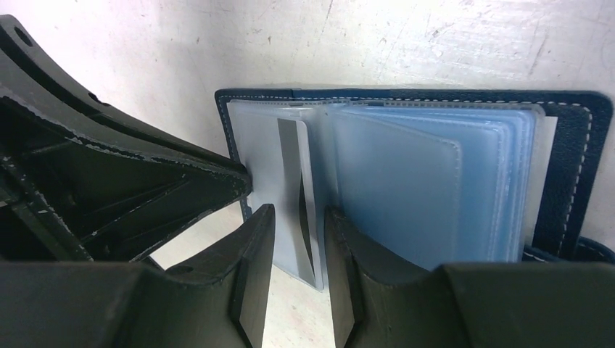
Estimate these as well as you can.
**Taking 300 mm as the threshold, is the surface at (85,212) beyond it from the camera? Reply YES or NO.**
NO

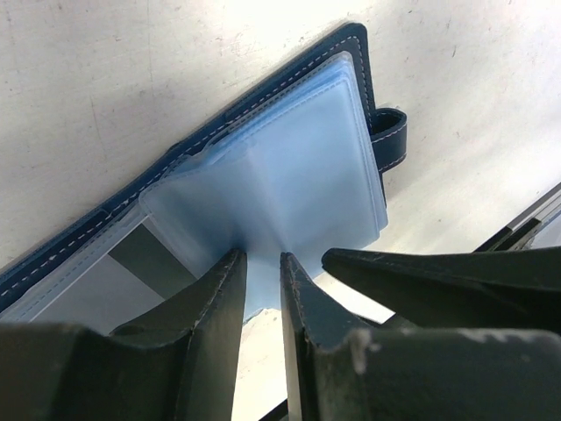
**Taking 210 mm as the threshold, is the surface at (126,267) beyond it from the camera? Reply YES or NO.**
NO

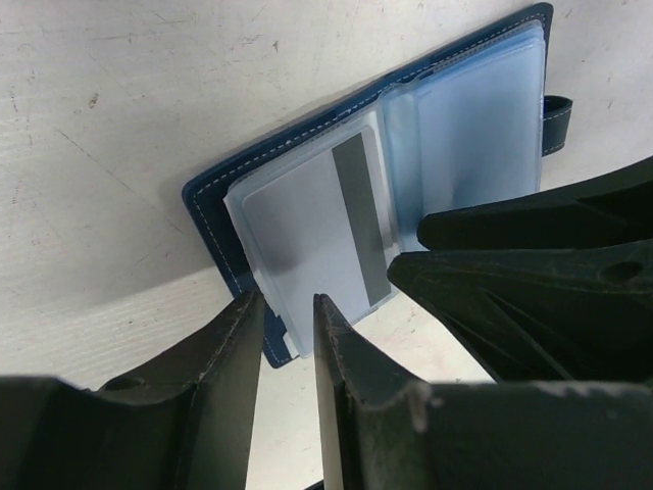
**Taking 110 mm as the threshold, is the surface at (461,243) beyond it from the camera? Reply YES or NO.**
YES

